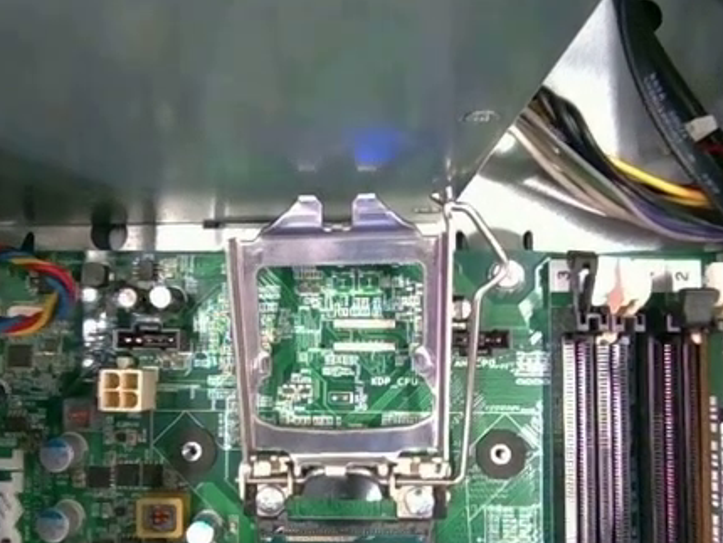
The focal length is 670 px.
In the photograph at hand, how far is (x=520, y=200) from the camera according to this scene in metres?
0.179

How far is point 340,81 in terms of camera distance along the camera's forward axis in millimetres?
87

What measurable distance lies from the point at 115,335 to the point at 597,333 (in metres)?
0.116

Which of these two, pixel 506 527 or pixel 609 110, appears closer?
pixel 506 527

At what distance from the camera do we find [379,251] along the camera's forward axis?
0.145 metres

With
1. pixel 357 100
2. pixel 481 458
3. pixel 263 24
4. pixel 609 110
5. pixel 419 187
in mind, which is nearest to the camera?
pixel 263 24

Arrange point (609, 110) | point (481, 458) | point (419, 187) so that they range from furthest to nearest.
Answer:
point (609, 110)
point (481, 458)
point (419, 187)

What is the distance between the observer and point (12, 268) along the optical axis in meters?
0.162

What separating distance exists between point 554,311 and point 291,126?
90mm

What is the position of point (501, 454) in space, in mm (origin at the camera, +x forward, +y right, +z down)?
(161, 34, 45)

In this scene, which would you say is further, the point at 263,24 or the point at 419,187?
the point at 419,187

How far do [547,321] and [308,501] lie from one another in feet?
0.238

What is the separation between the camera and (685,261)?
0.163 meters

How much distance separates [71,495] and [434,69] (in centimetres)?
13.4

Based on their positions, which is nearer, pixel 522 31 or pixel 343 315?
pixel 522 31

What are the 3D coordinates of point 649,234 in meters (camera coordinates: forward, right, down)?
(0.175, 0.073, -0.009)

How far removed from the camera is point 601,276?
0.156 m

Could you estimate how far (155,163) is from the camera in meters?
0.121

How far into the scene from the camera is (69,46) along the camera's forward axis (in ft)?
0.248

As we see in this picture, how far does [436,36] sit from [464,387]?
0.102 meters

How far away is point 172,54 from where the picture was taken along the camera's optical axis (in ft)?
0.258

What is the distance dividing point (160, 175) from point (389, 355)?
0.228 feet

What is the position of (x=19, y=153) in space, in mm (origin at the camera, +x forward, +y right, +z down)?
(113, -60, -21)
